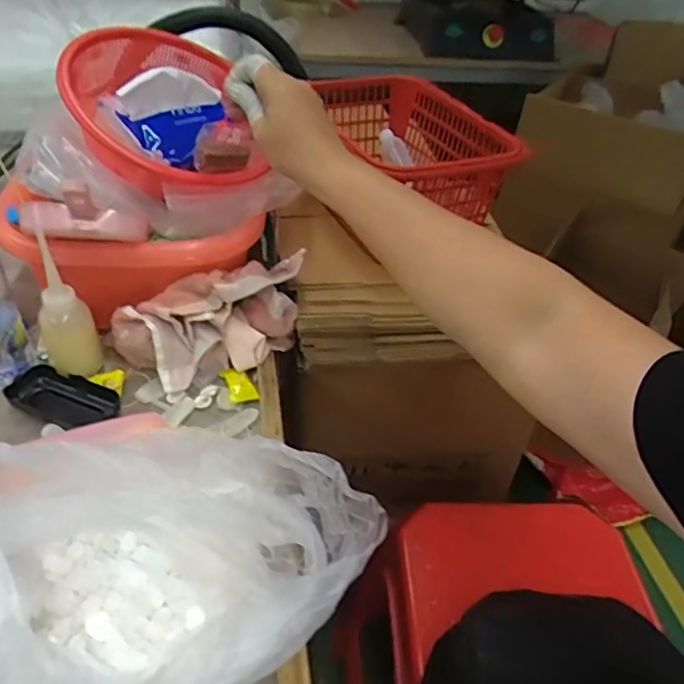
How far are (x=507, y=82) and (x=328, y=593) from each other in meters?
1.505

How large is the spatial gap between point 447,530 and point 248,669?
0.396 metres

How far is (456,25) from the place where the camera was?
58.23 inches

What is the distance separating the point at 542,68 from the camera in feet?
4.872

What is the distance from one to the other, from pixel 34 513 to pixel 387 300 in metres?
0.400

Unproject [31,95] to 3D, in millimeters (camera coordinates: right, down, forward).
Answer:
(-515, -408, 961)

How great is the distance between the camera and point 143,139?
59.4cm

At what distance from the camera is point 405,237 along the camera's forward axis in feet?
1.394

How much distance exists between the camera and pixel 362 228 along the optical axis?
455mm

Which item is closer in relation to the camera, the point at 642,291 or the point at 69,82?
the point at 69,82

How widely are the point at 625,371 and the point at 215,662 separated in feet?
0.979

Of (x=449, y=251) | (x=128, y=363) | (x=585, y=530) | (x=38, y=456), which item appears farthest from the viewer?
(x=585, y=530)

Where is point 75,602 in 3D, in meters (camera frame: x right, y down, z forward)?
(-0.197, 0.193, 0.429)

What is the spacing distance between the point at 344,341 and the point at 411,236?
229mm

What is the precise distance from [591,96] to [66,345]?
1396mm

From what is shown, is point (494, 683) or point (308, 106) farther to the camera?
point (494, 683)

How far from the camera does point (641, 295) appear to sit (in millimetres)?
1444

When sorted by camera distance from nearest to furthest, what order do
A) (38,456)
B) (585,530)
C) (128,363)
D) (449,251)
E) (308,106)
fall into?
1. (38,456)
2. (449,251)
3. (308,106)
4. (128,363)
5. (585,530)

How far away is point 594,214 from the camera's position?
1.274m

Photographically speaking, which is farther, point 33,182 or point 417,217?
point 33,182

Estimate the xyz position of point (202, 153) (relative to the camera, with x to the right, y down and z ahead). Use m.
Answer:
(-0.128, -0.174, 0.534)

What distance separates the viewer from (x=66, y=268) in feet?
1.879

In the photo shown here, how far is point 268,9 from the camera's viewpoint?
1759 mm
